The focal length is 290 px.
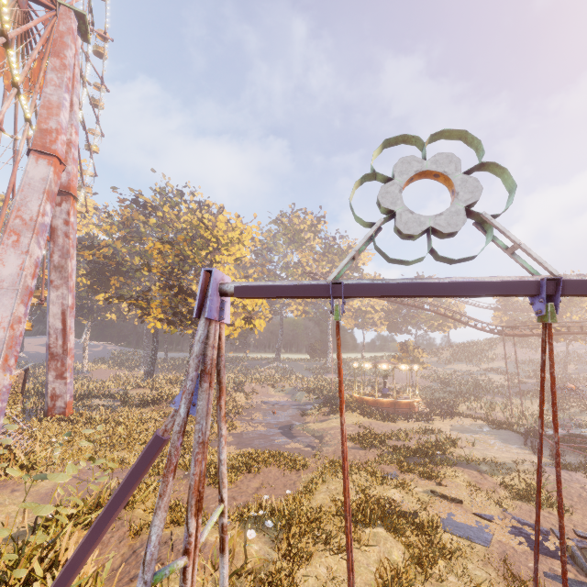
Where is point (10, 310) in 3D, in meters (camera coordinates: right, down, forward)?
(-11.03, 0.66, 11.44)

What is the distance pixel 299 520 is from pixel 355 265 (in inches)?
2770

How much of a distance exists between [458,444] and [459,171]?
2324cm

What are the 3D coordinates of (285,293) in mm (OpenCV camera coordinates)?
(-63, 4, 2355)

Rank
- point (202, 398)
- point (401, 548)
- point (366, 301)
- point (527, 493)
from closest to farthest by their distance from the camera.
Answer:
point (202, 398), point (401, 548), point (527, 493), point (366, 301)

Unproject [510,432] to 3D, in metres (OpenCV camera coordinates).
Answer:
(18.19, 11.65, 24.61)

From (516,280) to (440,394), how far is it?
154 ft

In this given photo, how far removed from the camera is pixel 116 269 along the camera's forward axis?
3772 centimetres

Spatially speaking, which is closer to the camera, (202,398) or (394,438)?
(202,398)

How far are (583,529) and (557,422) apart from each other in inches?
563

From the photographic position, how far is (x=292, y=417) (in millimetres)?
29391

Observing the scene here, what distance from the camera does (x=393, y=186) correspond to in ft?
7.72

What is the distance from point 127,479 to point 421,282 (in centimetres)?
270

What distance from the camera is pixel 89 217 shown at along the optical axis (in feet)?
203

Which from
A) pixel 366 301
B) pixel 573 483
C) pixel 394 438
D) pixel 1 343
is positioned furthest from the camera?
pixel 366 301

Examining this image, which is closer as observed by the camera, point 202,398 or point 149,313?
point 202,398

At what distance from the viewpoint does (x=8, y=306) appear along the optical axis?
452 inches

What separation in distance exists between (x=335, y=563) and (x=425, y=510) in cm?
491

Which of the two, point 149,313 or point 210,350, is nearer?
point 210,350

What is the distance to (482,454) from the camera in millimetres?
17891

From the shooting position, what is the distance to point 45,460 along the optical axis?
12.7m

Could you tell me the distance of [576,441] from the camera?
22.1 m

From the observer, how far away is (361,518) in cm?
972
